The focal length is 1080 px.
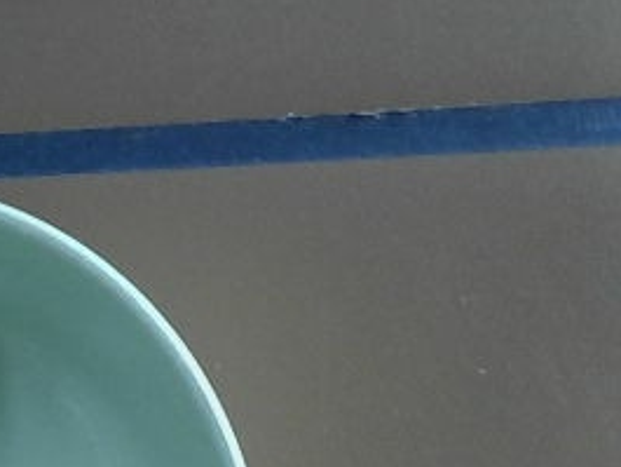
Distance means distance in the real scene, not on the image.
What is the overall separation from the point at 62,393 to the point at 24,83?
0.069m

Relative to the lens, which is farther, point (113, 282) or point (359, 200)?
point (359, 200)

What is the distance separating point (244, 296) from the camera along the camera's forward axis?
9.17 inches

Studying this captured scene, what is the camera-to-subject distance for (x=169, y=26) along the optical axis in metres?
0.236

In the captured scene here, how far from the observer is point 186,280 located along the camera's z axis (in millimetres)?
233

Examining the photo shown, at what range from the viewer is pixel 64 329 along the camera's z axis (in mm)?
204

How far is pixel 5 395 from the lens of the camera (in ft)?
0.721

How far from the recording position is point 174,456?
0.203 metres

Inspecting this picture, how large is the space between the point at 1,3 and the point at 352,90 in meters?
0.081

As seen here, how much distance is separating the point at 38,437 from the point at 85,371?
22mm

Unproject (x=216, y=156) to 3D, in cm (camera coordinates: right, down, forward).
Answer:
(-2.0, -1.7, 23.5)

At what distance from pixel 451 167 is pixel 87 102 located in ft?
0.263

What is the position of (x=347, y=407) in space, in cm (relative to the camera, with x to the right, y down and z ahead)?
(0.8, 3.6, 23.2)

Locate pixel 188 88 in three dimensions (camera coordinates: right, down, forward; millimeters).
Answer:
(-27, -32, 236)

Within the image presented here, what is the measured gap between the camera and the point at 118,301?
184 millimetres

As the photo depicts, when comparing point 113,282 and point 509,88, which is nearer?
point 113,282

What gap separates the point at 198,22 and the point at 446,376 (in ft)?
0.305

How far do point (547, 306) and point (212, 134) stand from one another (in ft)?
0.260

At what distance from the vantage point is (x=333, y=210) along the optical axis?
0.235 m

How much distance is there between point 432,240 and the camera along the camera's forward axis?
0.235 metres
